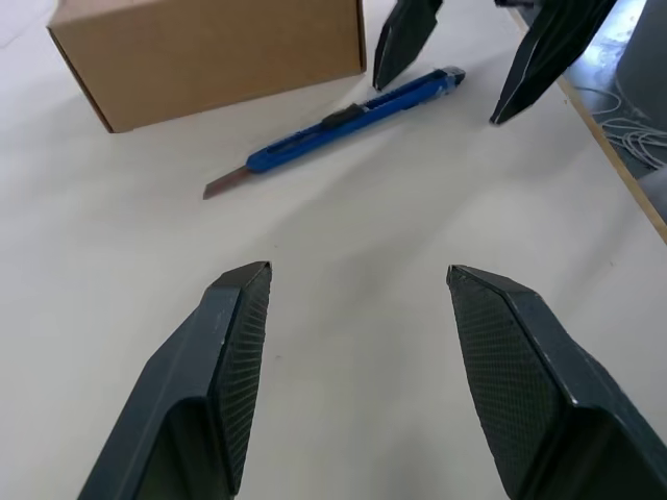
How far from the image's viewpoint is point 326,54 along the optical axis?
231 millimetres

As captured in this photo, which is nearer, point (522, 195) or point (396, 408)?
point (396, 408)

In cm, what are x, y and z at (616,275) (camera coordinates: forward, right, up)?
(14.2, 10.0, -0.9)

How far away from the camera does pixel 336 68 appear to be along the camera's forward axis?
0.779 ft

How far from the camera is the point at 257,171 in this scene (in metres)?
0.20

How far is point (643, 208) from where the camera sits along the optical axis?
0.518 feet

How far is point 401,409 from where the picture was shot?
111mm

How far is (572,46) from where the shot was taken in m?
0.16

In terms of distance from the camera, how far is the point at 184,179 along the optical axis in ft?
0.68

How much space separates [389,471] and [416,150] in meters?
0.14

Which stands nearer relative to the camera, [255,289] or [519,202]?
[255,289]

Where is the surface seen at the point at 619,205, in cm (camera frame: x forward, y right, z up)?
(16.1, 11.5, 1.8)

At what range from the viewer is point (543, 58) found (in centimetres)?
16.4

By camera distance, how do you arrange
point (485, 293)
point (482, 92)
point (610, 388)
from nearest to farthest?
point (610, 388)
point (485, 293)
point (482, 92)

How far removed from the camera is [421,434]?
0.10 m

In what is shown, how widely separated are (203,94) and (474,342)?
20.9 centimetres

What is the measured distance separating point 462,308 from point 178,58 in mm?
201

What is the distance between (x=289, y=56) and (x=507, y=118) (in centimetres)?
12.2

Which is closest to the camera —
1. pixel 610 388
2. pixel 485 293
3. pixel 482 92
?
pixel 610 388

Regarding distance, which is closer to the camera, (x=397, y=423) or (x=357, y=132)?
(x=397, y=423)

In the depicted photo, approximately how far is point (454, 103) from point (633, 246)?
0.373 feet

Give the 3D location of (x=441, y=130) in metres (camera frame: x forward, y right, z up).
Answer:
(0.206, 0.056, 0.060)

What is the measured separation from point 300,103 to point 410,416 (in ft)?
0.61
